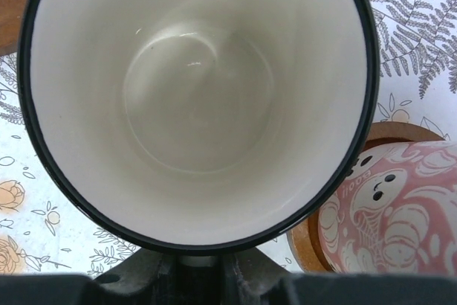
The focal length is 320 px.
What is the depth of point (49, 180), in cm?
18.7
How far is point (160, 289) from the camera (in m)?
0.06
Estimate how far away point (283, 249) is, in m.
0.19
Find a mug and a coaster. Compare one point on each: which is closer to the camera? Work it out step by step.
Mug: at (197, 97), depth ≈ 13.0 cm
Coaster: at (389, 132), depth ≈ 17.6 cm
Compare the depths: 13.0 < 17.6
Answer: mug
